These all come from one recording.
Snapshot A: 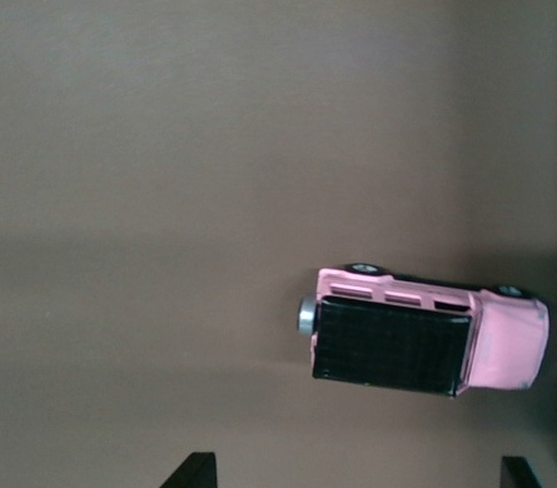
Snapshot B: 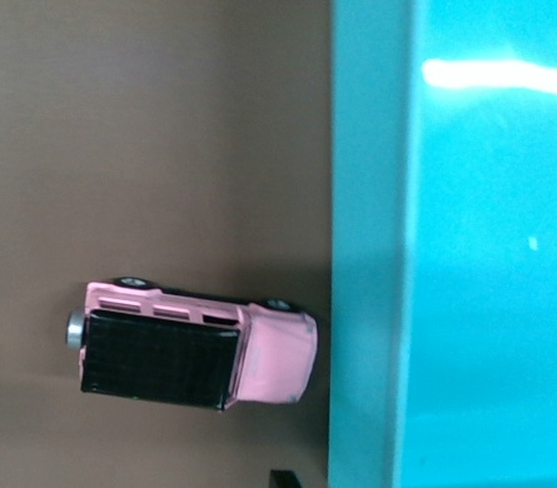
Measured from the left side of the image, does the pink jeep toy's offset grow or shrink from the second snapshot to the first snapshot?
Grow

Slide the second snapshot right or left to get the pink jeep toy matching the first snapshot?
Right

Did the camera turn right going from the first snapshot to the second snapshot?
Yes

